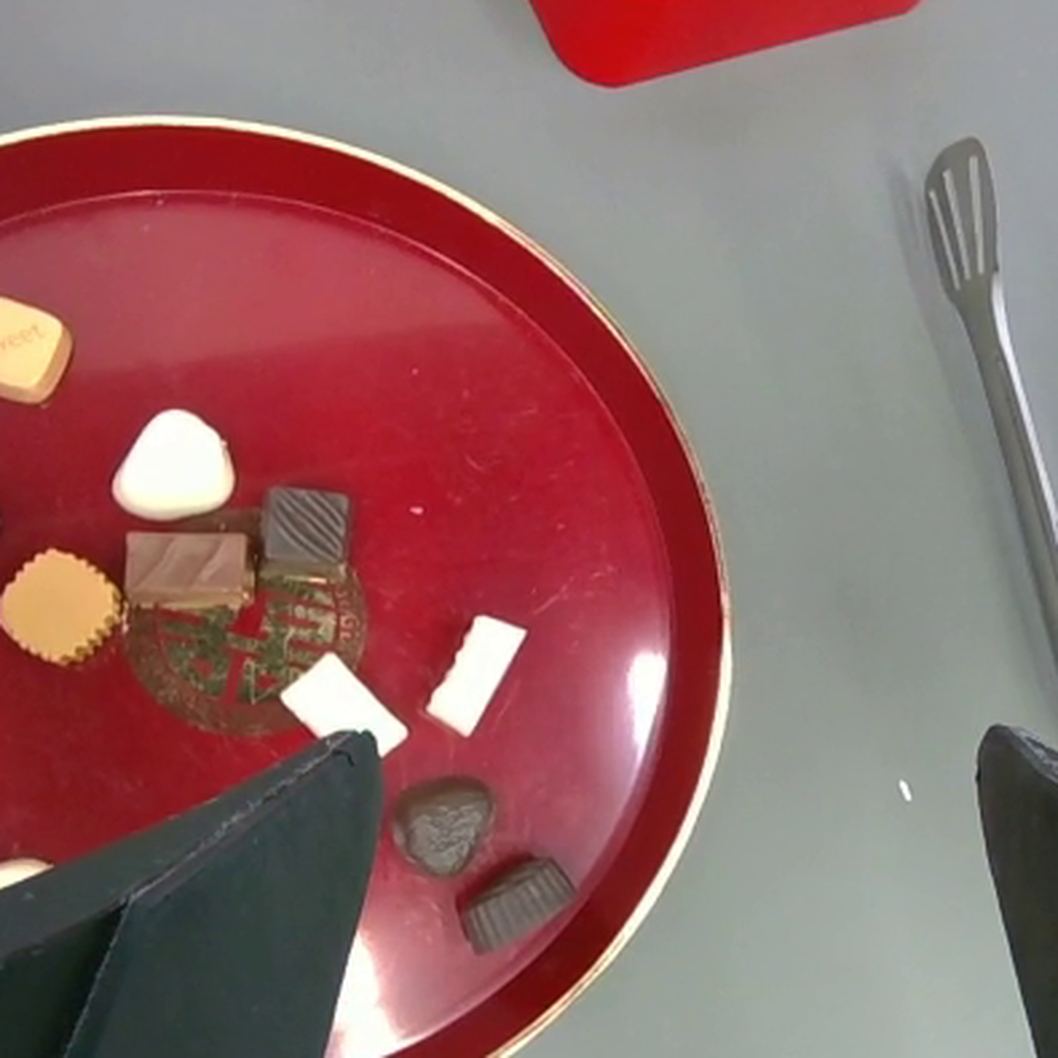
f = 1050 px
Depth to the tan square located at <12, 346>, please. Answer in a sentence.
Along the camera's viewing axis, the tan square located at <12, 346> is 29.9 centimetres out.
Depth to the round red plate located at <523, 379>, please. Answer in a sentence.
Along the camera's viewing axis, the round red plate located at <523, 379> is 36.2 centimetres out.
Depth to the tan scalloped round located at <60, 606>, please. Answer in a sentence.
Along the camera's viewing axis, the tan scalloped round located at <60, 606> is 28.8 centimetres out.
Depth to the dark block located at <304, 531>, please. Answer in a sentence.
Along the camera's viewing axis, the dark block located at <304, 531> is 31.5 centimetres out.
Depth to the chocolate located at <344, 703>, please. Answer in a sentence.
Along the camera's viewing axis, the chocolate located at <344, 703> is 31.5 centimetres out.
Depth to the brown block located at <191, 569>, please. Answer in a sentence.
Along the camera's viewing axis, the brown block located at <191, 569> is 30.4 centimetres out.
